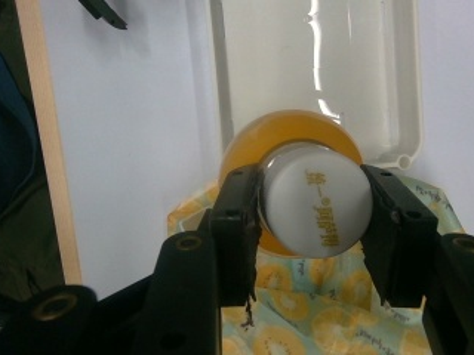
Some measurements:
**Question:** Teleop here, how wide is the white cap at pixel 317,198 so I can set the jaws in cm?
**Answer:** About 3.1 centimetres.

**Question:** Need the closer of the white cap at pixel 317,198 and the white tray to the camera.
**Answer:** The white cap is in front.

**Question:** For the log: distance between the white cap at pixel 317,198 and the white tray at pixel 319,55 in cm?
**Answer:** ~28.1 centimetres

